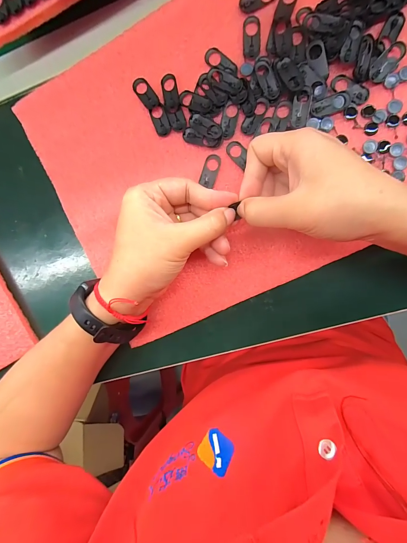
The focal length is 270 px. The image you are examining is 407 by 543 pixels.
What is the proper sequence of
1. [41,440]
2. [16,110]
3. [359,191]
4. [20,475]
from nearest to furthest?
[359,191], [20,475], [41,440], [16,110]

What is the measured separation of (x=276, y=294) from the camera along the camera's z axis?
25.3cm

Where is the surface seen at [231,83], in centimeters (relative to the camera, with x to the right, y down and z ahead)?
(2.4, -15.8, 23.1)

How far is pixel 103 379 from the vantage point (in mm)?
270

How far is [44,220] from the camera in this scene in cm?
28.1

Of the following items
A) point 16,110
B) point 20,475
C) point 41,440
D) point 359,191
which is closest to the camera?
point 359,191

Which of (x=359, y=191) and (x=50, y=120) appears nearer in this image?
(x=359, y=191)

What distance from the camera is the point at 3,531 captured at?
18.3cm

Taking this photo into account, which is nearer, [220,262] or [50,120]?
[220,262]

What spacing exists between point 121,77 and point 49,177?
115mm

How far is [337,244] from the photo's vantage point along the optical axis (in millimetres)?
235

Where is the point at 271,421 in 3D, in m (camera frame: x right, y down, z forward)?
(0.051, 0.114, 0.208)

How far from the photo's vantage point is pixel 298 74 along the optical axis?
0.225m

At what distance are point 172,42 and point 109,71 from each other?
0.206ft

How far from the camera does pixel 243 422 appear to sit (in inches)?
8.35

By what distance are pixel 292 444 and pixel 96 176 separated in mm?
276

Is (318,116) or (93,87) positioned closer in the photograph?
(318,116)

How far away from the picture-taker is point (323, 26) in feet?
0.712

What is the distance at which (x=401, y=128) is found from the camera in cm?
22.2

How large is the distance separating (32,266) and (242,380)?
243 mm

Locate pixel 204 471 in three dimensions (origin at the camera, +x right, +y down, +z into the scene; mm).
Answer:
(0, 136, 186)

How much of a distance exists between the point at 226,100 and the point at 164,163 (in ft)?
0.243

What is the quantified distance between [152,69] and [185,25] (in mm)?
45
